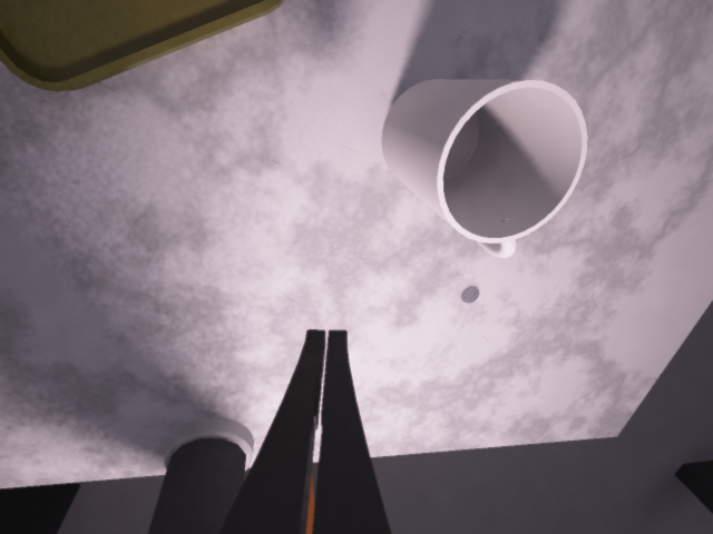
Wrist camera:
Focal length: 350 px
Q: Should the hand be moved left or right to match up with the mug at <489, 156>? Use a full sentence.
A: With respect to the fingers, the mug at <489, 156> is located on the right.
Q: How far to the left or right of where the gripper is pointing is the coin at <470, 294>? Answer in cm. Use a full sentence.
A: Compared with the fingertips, the coin at <470, 294> sits off to the side by 12.9 centimetres to the right.
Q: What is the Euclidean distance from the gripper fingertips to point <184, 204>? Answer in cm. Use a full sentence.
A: The straight-line distance between the gripper tips and point <184, 204> is 18.6 centimetres.
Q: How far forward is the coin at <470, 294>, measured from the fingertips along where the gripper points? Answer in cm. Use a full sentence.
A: Along the tool axis, the coin at <470, 294> sits beyond the tool tip by 17.8 centimetres.
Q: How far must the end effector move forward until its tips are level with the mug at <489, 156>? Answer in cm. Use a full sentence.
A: Looking down the gripper's axis, the fingertips are behind the mug at <489, 156> by 16.0 centimetres.
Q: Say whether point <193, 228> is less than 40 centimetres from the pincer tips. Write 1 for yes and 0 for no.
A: 1
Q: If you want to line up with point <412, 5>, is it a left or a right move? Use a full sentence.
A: To grasp point <412, 5>, the jaws have to slide right.
